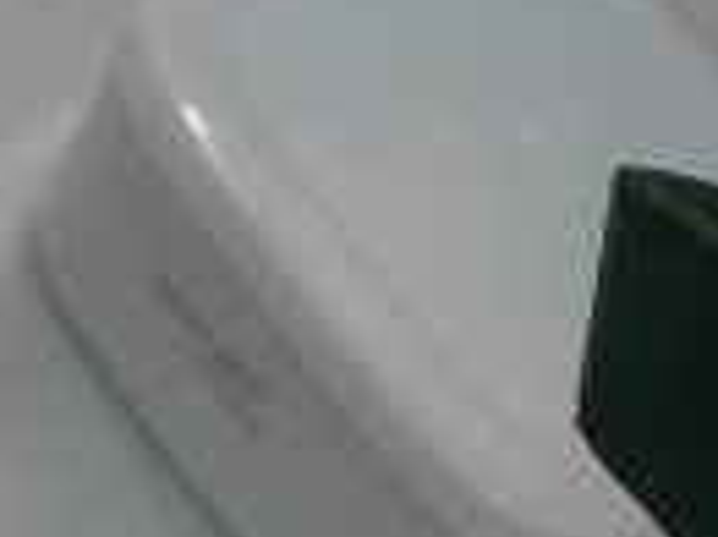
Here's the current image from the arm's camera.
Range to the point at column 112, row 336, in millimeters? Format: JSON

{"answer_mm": 203}

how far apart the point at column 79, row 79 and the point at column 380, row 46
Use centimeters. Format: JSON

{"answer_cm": 8.0}

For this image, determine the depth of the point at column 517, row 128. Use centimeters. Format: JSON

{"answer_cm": 20.4}

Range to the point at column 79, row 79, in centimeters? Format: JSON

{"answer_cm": 24.6}

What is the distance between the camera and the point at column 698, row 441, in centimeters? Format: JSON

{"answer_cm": 10.0}

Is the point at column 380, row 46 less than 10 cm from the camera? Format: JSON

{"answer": false}

